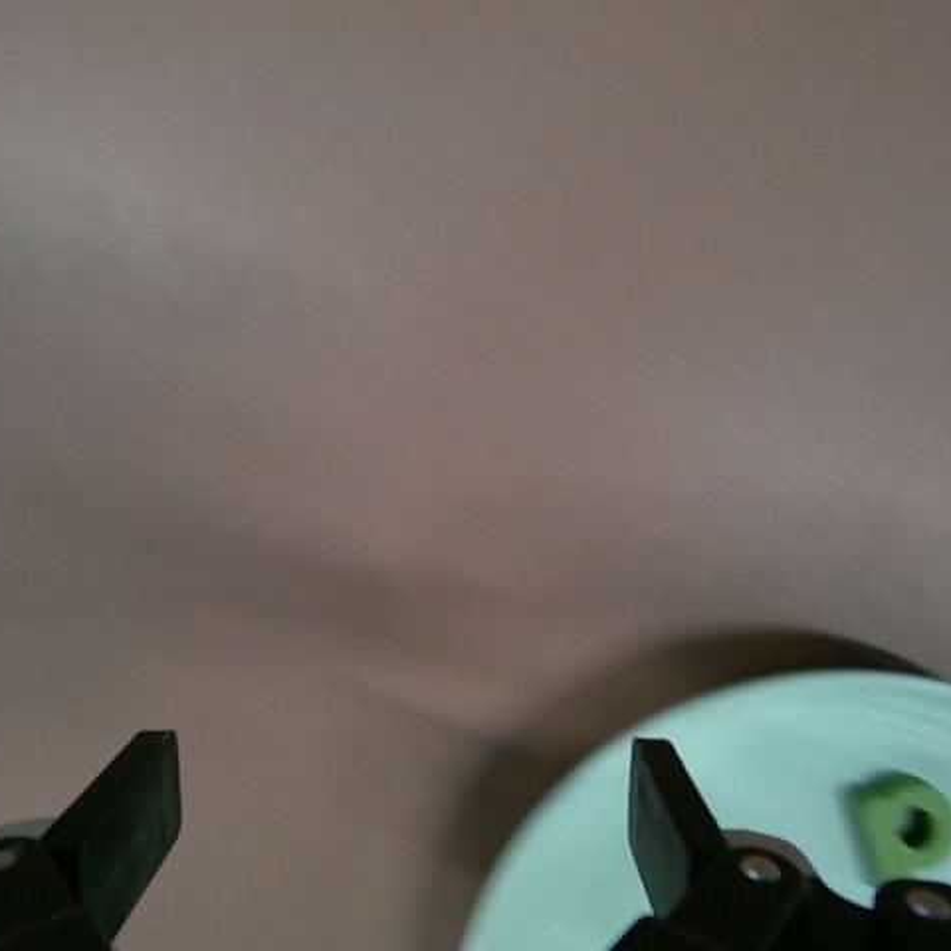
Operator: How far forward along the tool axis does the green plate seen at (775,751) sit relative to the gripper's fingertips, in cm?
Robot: 4.4 cm
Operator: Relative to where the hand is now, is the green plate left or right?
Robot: right
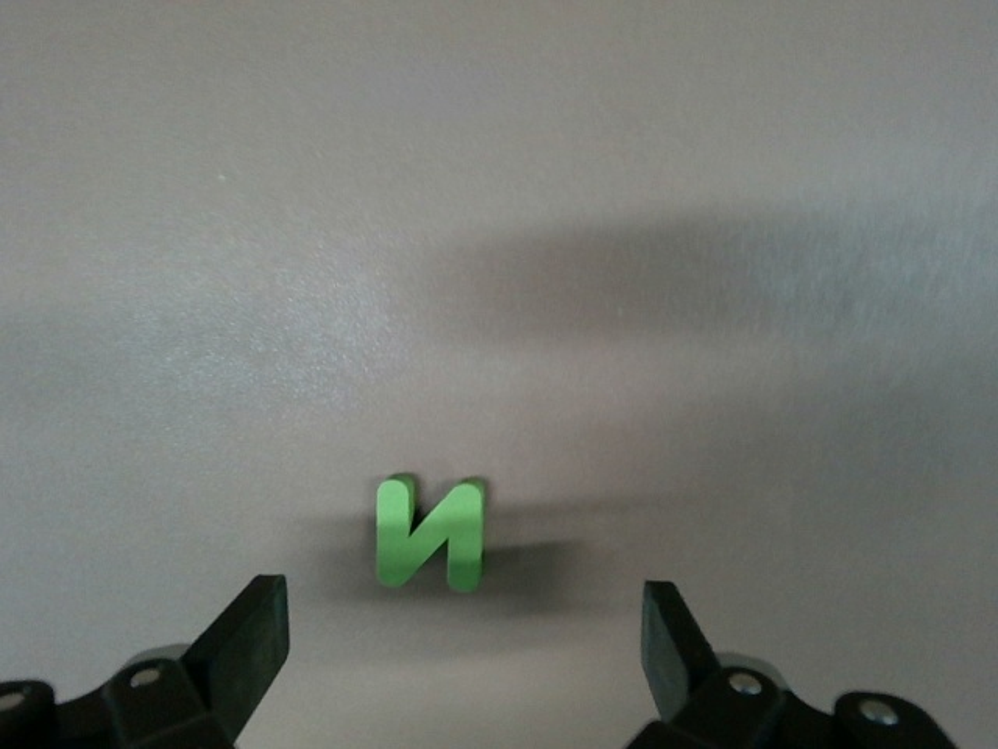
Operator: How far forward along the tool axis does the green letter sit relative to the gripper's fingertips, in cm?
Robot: 0.8 cm
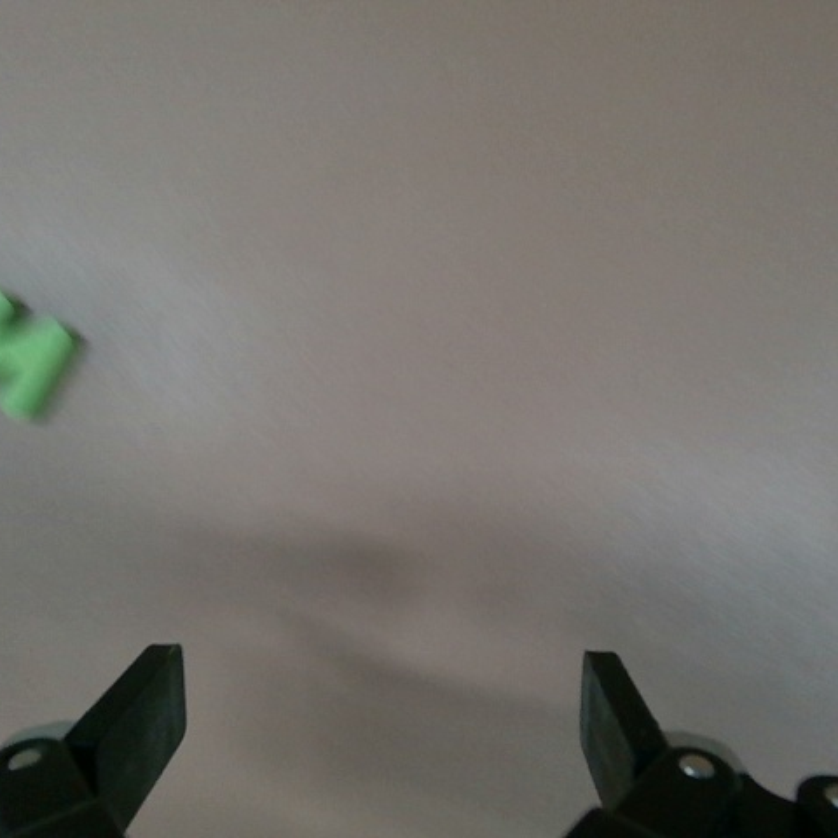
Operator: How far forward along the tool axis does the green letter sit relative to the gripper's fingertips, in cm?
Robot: 4.6 cm
